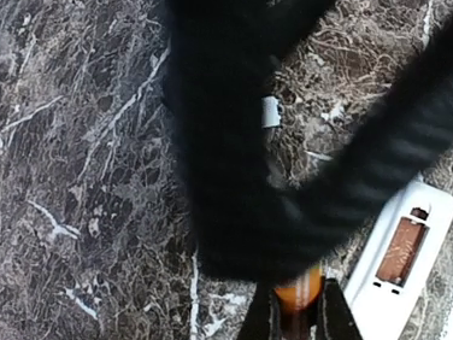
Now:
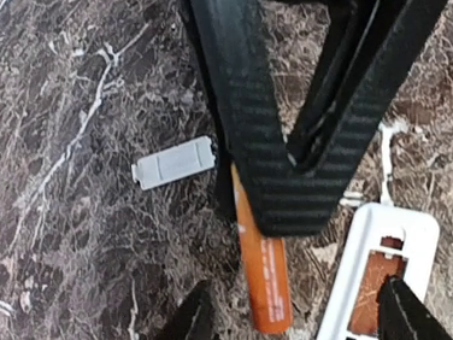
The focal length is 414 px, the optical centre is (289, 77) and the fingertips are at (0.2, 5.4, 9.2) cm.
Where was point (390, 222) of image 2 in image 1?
[421, 197]
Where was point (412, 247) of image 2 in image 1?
[434, 220]
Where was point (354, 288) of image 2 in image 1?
[386, 244]
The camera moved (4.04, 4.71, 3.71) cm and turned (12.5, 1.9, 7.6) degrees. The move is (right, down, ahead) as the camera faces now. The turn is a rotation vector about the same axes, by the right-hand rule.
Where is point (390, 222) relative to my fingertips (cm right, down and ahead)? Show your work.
Match in image 1: (421, 197)
Lens distortion: large, but it mostly cancels out here
Without the rotation = (421, 197) rotated by (-12.5, -1.9, -7.6) degrees = (439, 281)
Parallax in y = 281 − 222 = 59 px
Pixels from centre = 281 − 77 = 204 px
Depth = (focal length × move down − pixels from centre × move ahead) / parallax = (414 × 4.71 − 204 × 3.71) / 59 = (1949.94 − 756.84) / 59 = 1193.1 / 59 = 20.2 cm
Right of the camera ≈ 5.3 cm
Down from the camera ≈ 7.5 cm
From the fingertips = (right, down, depth) − fingertips = (5.3, 7.5, 20.2) − (0.2, 5.4, 9.2) = (5.1, 2.1, 11.0) cm
If I closed now, would that point be between the fingertips? no
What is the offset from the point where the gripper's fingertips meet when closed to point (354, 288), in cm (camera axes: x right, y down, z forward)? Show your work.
Match in image 1: (386, 244)
Lens distortion: too large to triangulate
Depth ≈ 19.2 cm
Right of the camera ≈ 3.3 cm
Down from the camera ≈ 10.8 cm
From the fingertips = (right, down, depth) − fingertips = (3.3, 10.8, 19.2) − (0.2, 5.4, 9.2) = (3.1, 5.4, 10.0) cm
If I closed now, would that point be between the fingertips? no
